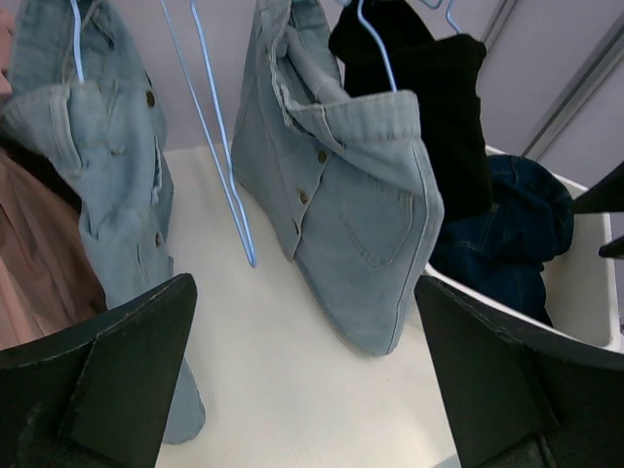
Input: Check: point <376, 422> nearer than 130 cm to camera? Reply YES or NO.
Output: YES
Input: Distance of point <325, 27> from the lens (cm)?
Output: About 49.1 cm
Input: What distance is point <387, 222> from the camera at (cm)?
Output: About 41.5 cm
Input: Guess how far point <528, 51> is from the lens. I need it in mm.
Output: About 809 mm
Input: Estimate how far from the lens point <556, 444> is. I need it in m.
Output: About 0.068 m
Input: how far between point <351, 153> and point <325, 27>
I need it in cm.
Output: About 21.2 cm
